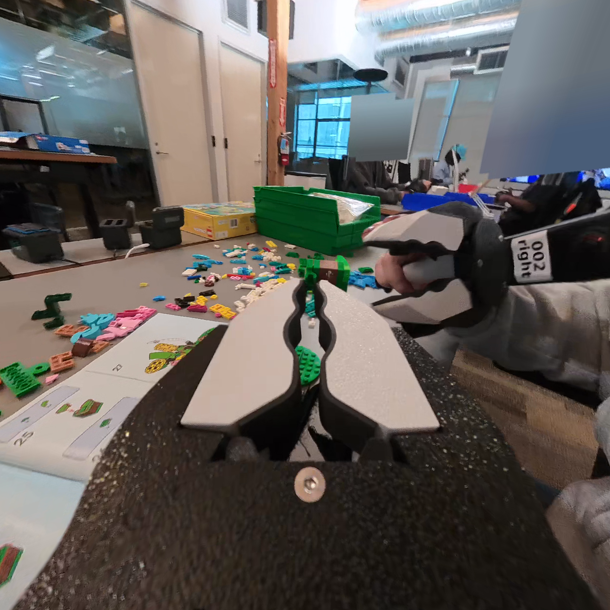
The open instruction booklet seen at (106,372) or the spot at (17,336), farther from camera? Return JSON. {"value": "spot at (17,336)"}
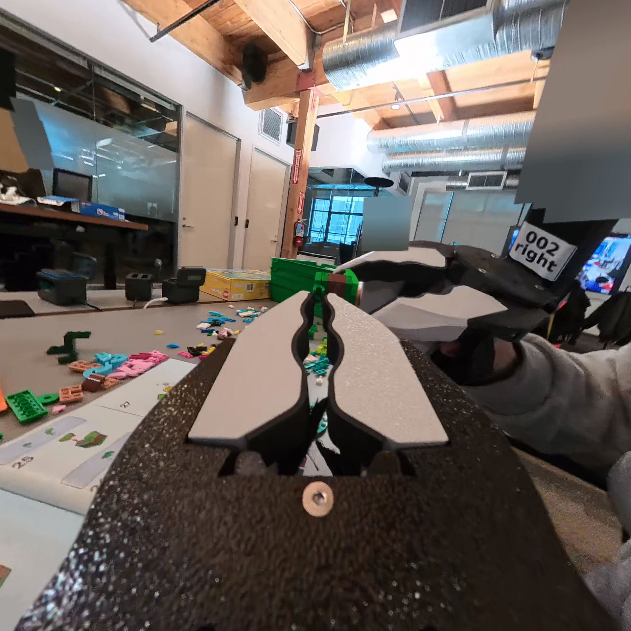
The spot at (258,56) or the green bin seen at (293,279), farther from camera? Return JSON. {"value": "spot at (258,56)"}
